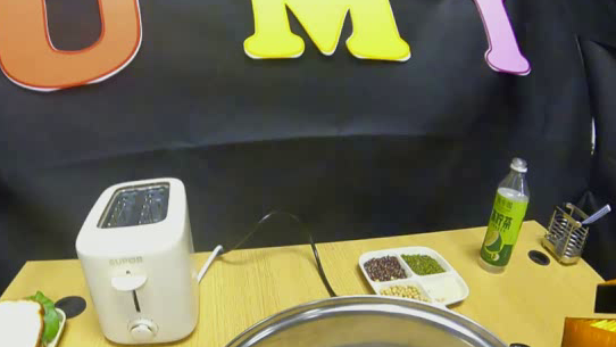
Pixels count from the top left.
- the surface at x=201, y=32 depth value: 55.9 centimetres
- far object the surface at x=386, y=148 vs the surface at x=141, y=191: the surface at x=386, y=148
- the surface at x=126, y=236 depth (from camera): 32.1 centimetres
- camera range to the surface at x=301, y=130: 65.8 centimetres
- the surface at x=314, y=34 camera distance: 63.1 centimetres
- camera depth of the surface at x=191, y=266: 38.3 centimetres
